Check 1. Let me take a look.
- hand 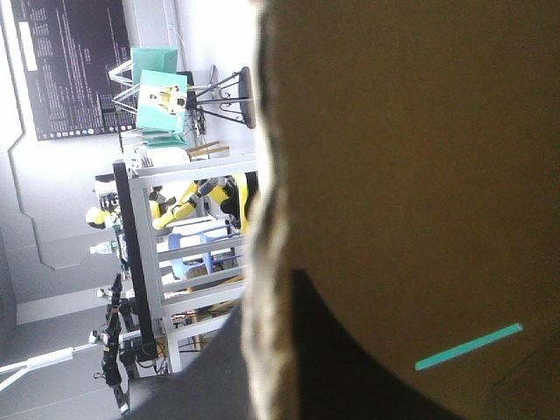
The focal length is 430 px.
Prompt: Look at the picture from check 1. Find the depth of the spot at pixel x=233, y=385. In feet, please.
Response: 0.2 feet

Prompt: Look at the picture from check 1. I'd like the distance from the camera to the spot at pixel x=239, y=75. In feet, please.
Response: 13.5 feet

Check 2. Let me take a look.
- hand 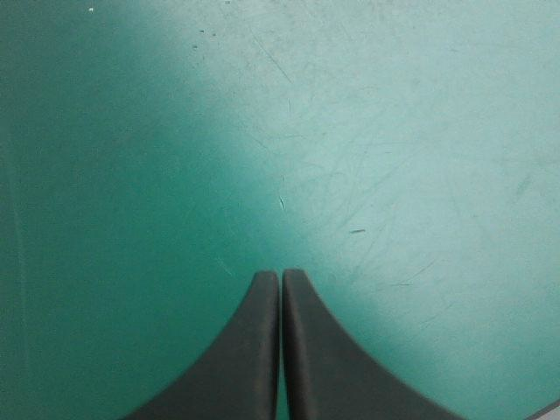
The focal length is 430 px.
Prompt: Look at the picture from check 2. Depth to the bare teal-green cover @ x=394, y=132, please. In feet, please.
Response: 0.9 feet

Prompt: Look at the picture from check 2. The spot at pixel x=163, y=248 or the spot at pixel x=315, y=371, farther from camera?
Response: the spot at pixel x=163, y=248

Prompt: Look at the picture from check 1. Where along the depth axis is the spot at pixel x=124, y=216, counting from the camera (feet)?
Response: 6.4 feet

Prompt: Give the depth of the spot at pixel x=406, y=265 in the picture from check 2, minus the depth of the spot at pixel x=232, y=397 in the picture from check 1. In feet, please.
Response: 0.6 feet

